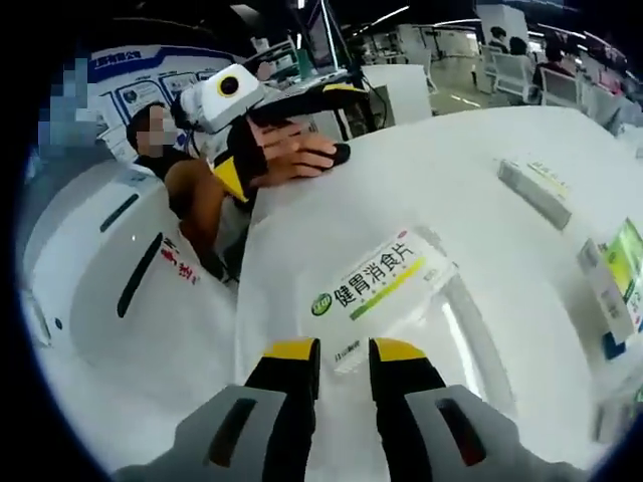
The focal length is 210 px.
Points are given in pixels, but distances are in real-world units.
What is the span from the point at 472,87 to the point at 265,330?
444.4 cm

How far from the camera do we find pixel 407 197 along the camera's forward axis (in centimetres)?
25.7

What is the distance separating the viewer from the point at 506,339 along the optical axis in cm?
12.1

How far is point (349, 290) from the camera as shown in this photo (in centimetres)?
16.3

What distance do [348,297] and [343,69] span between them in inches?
22.68

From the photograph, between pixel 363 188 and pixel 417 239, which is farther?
pixel 363 188

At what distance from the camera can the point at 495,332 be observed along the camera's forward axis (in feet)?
0.424

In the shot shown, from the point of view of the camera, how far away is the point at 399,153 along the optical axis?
332 mm

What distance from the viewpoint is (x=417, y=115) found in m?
1.618

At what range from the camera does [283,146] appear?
278 mm

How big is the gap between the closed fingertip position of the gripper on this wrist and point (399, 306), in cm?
3.6

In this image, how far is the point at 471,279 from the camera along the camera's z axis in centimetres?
16.6

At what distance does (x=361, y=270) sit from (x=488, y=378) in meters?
0.140

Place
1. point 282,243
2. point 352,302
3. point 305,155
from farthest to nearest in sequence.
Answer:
point 305,155
point 282,243
point 352,302

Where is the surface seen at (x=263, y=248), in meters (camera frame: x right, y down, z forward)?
(-0.107, 0.005, 0.281)

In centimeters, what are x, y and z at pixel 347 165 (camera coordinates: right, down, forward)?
(1.0, -13.8, 35.4)

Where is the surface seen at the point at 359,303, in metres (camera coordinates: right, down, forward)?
(0.013, 0.044, 0.153)

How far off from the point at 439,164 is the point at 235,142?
0.279m

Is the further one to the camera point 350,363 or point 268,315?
point 268,315

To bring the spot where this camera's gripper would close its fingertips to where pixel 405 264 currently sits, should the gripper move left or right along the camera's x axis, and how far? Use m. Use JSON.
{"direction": "right", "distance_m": 0.039}

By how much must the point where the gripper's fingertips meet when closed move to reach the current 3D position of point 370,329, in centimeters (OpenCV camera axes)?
(0.9, 0.4, 1.1)

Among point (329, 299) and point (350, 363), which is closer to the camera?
point (350, 363)

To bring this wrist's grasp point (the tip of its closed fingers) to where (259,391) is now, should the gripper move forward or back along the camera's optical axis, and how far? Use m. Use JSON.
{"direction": "back", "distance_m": 0.068}

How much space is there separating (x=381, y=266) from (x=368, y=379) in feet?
0.302

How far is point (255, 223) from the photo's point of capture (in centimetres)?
32.9

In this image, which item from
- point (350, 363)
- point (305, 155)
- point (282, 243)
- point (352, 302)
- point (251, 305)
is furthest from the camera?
point (305, 155)

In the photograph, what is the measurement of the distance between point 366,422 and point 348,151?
0.382 metres
